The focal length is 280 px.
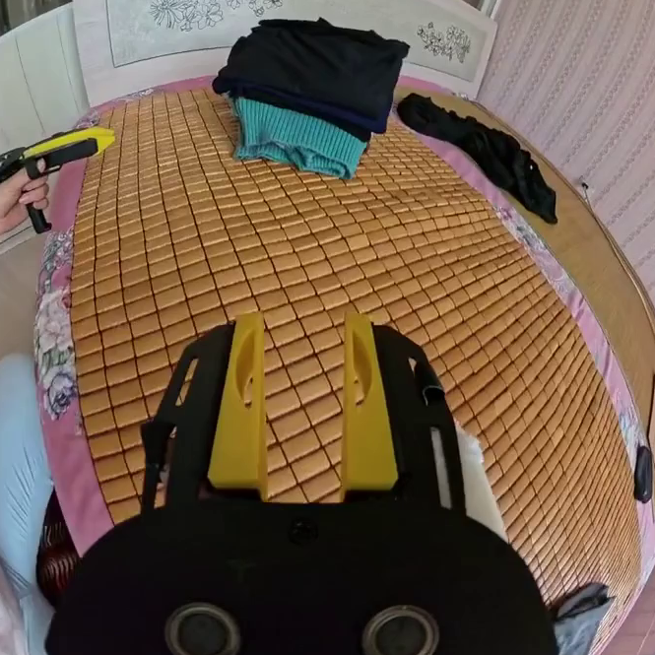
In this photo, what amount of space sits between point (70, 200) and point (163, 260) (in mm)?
238

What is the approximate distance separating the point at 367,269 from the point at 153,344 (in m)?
0.249

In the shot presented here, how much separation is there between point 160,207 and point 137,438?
0.907ft

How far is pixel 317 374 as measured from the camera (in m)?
0.256

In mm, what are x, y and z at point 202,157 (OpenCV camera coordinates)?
(-190, -264, 351)

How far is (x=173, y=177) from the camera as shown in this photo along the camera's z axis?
1.051 ft

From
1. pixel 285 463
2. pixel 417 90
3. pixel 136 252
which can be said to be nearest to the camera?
pixel 285 463

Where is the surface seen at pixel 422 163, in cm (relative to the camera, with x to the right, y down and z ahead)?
(19.6, -32.5, 48.1)

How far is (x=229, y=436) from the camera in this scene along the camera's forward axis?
6.7 centimetres

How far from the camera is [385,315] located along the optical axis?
303mm

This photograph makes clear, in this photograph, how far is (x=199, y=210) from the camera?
0.303 metres

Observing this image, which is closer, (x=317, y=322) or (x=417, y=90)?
(x=317, y=322)

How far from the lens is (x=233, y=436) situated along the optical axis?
2.64 inches

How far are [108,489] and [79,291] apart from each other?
0.693 feet

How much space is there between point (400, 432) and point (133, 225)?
1.195 feet

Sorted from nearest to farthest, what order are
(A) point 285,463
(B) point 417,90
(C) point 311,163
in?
(A) point 285,463, (C) point 311,163, (B) point 417,90

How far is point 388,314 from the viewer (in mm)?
305

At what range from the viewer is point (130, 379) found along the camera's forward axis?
213 mm

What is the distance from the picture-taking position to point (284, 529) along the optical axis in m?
0.045

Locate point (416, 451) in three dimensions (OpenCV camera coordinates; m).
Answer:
(0.024, 0.032, 0.067)

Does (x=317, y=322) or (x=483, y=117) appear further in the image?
(x=483, y=117)

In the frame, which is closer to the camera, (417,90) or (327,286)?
(327,286)

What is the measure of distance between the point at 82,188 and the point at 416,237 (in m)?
0.518
